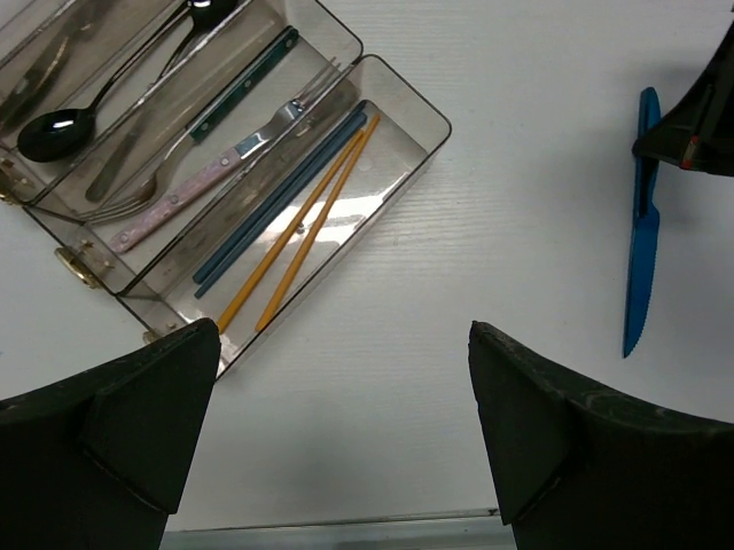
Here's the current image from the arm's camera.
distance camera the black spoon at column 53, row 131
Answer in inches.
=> 12.6 inches
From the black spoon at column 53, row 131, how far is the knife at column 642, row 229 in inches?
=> 17.6 inches
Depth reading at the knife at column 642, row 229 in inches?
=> 13.7 inches
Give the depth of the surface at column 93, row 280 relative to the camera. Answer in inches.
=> 11.1 inches
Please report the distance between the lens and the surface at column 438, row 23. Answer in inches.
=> 14.1 inches
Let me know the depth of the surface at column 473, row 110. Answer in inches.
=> 13.9 inches
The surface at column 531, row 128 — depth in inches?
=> 14.0 inches
